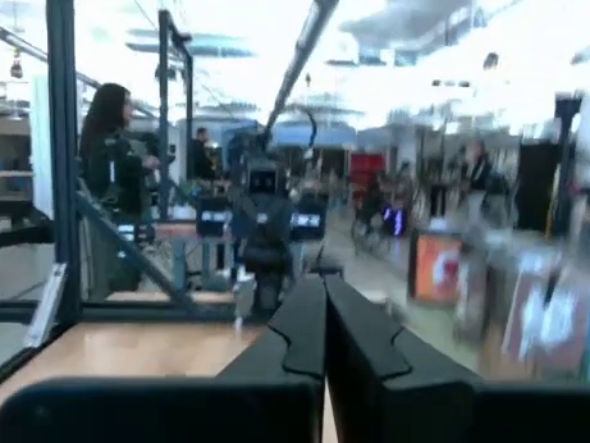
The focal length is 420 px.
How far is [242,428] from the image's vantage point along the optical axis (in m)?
0.03

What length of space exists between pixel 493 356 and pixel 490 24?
494.7cm

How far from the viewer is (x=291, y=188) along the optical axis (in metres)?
0.65

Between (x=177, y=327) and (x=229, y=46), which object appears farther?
(x=229, y=46)

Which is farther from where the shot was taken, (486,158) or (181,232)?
(486,158)

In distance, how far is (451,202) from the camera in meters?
4.66

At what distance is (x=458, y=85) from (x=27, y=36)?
14.762 feet

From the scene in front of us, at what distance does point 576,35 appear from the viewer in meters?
3.96

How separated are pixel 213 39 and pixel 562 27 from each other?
11.140 feet

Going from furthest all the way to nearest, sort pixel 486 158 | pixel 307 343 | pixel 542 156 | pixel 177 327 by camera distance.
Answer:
pixel 486 158
pixel 542 156
pixel 177 327
pixel 307 343

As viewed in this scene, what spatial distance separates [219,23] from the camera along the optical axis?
13.515 feet

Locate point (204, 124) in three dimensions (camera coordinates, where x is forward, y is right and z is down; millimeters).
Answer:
(4155, -915, -970)

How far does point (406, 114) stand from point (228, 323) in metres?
4.51

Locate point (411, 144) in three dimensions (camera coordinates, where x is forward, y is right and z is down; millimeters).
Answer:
(4819, 1340, -893)

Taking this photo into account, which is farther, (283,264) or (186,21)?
(186,21)

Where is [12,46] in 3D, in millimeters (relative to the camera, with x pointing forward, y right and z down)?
(4058, -2826, -1746)

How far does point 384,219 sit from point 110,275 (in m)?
4.38

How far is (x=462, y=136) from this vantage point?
4.63m

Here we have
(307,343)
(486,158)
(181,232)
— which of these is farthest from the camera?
(486,158)

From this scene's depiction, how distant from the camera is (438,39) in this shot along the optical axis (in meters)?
4.64

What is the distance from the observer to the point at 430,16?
14.458 ft

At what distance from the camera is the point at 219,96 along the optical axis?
4376mm

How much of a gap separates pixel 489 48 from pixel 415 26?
804 mm
